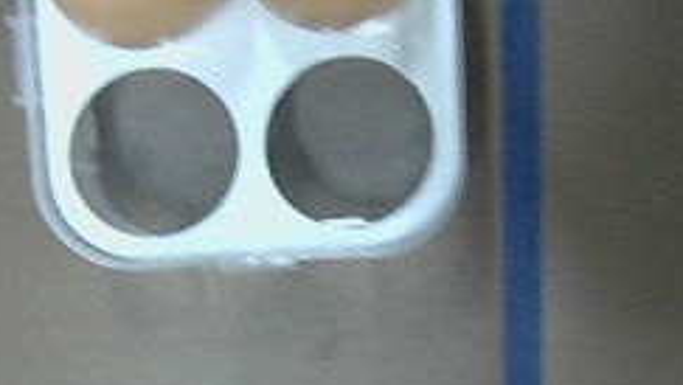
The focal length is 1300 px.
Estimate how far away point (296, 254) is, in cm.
31.6
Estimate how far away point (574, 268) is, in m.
0.343
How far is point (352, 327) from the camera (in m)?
0.348
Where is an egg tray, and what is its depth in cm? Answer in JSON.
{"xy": [243, 57], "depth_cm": 30.7}
